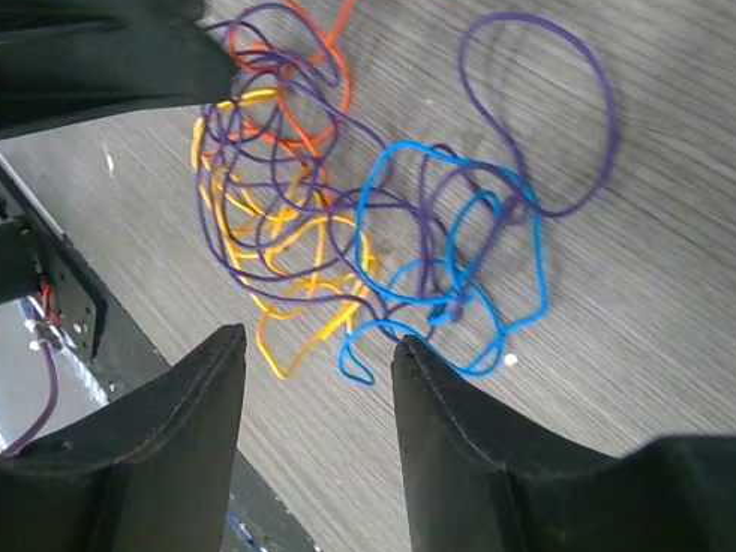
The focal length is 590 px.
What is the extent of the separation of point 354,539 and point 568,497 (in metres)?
0.290

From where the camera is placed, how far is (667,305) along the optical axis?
17.6 centimetres

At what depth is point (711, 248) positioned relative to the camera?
165 millimetres

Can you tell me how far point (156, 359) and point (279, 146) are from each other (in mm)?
208

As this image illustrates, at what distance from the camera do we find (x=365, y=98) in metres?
0.222

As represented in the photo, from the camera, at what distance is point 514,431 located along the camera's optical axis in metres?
0.085

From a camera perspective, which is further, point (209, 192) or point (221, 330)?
point (209, 192)

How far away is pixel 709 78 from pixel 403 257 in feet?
0.381

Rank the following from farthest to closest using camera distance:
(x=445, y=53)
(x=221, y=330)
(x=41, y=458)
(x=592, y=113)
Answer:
(x=445, y=53), (x=592, y=113), (x=221, y=330), (x=41, y=458)

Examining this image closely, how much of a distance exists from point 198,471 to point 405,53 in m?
0.161

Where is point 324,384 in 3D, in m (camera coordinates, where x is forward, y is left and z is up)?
(0.288, 0.022, -0.053)

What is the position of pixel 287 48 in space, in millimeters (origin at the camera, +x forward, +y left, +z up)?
(239, 33, 94)

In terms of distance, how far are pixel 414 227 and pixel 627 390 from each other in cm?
9.1

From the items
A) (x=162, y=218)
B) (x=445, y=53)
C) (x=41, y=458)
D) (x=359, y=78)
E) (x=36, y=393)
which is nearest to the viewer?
(x=41, y=458)

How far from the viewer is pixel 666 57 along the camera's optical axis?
0.158 meters

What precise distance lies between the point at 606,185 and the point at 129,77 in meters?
0.137

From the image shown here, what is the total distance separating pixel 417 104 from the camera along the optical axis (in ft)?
0.685

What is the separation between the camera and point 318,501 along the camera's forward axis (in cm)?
32.2

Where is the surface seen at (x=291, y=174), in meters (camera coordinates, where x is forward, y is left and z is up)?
(0.259, 0.034, 0.045)

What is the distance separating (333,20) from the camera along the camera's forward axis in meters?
0.220

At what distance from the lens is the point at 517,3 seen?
17.7 centimetres

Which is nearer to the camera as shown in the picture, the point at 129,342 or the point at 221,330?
the point at 221,330

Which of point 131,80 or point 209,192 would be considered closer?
point 131,80
